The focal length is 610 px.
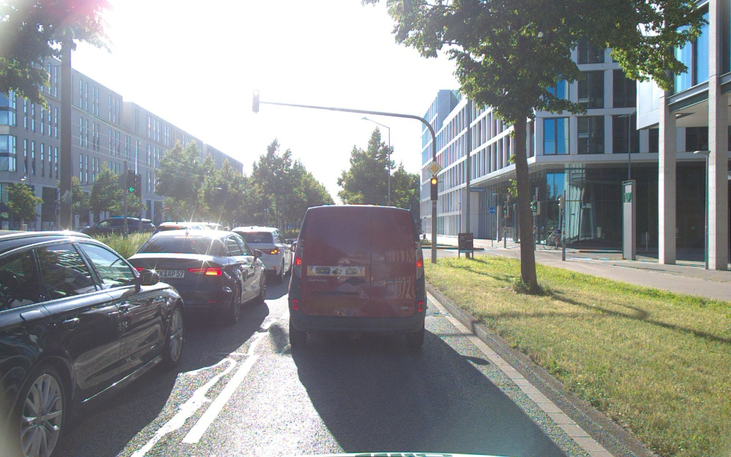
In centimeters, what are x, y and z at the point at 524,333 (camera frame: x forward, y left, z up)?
(806, -201, -136)

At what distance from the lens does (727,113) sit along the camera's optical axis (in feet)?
95.4

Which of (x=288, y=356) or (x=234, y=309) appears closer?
(x=288, y=356)

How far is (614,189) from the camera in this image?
52.7 m

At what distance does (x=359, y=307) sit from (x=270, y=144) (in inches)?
2525

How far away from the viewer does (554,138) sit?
1955 inches

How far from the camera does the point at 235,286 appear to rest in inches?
367

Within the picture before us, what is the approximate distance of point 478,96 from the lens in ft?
46.6

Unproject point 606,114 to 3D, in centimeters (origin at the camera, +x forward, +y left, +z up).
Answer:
(4849, -1855, 827)

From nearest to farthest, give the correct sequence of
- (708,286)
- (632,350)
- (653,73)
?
(632,350) → (653,73) → (708,286)

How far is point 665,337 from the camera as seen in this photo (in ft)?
26.4

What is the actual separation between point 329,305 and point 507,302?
483 centimetres

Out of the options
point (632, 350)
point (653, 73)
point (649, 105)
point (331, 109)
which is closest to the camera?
point (632, 350)

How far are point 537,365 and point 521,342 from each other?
1.01 metres

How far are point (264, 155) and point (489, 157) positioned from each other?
25.6m

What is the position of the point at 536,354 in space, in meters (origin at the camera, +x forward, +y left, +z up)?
(6.97, -1.87, -1.40)

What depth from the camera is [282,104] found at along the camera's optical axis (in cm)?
2347

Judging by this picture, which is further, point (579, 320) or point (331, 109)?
point (331, 109)

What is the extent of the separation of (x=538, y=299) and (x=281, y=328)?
546 cm

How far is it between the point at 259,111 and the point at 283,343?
54.2 feet

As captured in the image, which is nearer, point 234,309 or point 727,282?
point 234,309

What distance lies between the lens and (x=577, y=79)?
1335cm

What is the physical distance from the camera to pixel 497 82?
1321 cm
